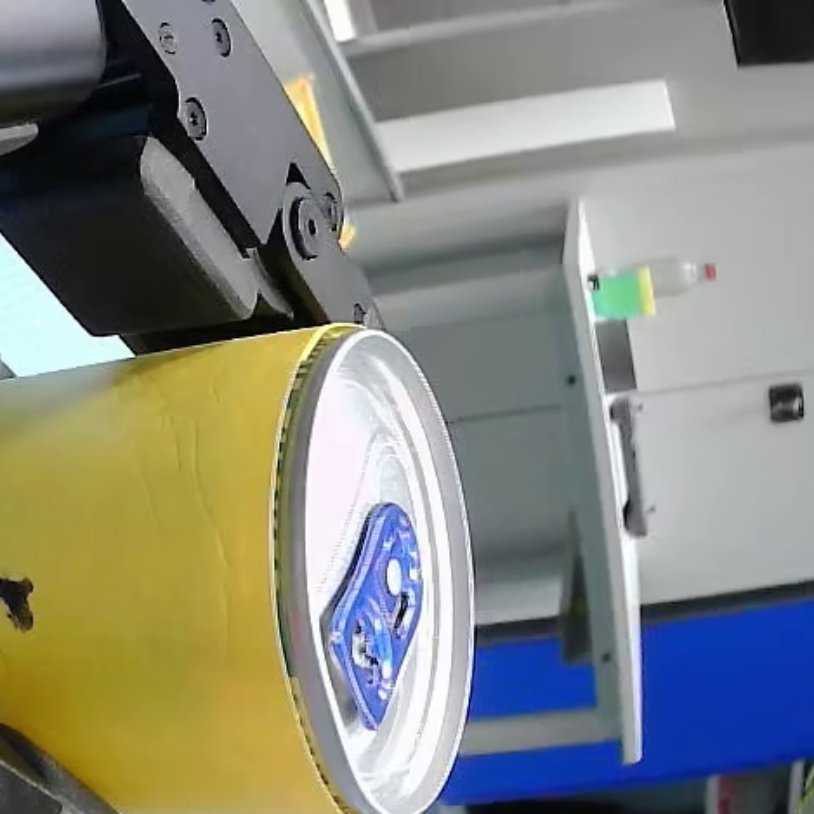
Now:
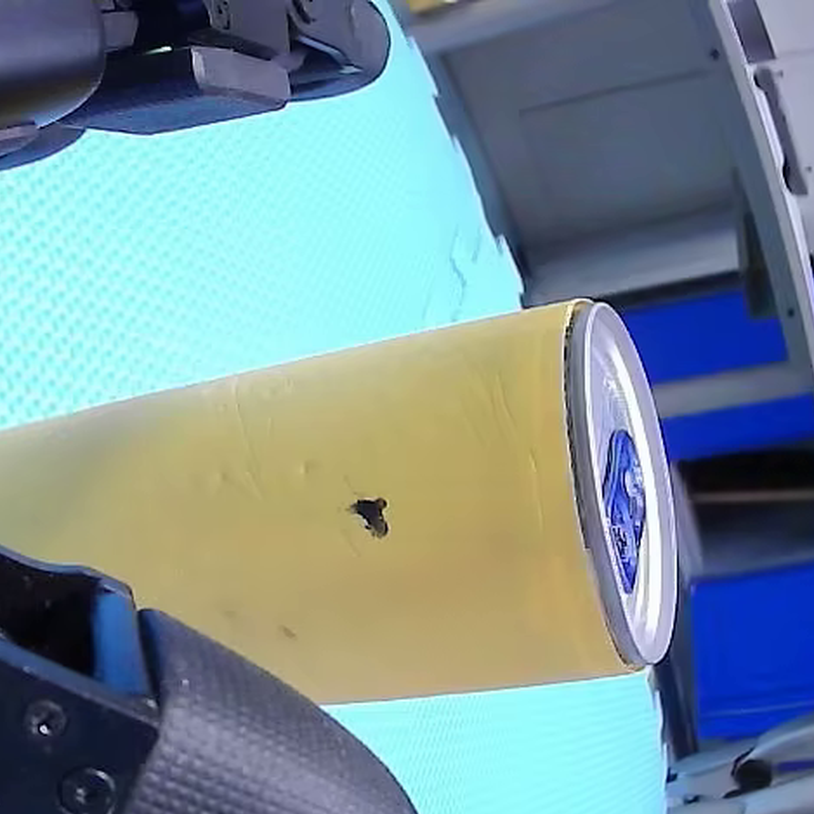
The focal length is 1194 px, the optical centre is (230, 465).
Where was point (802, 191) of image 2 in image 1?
[641, 532]
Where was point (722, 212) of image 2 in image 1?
[553, 556]
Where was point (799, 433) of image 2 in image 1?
[598, 781]
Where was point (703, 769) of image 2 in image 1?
out of view
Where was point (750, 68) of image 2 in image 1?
[607, 398]
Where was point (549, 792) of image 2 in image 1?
out of view
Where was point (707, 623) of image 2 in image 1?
out of view
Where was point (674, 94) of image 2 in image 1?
[523, 428]
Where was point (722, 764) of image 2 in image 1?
out of view
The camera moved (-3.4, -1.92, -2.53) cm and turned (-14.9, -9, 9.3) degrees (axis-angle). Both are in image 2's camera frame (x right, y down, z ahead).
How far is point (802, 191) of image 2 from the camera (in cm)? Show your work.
Match in image 1: (641, 532)
Lens distortion: too large to triangulate
Depth ≈ 150.8 cm
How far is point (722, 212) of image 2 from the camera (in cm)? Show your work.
Match in image 1: (553, 556)
Lens distortion: too large to triangulate
Depth ≈ 217.3 cm
